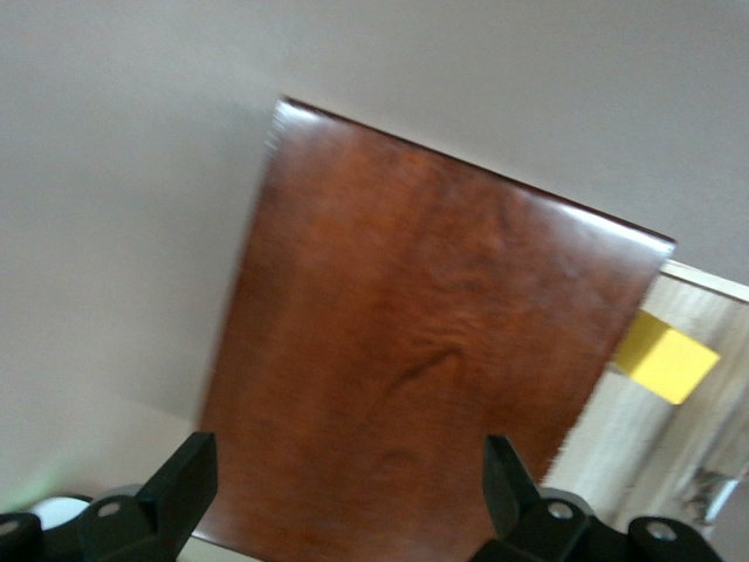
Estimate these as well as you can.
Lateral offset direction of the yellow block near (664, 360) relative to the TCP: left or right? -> right
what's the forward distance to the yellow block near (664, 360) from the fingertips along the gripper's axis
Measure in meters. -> 0.18 meters
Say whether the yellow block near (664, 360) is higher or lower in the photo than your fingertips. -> higher
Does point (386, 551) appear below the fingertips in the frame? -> yes
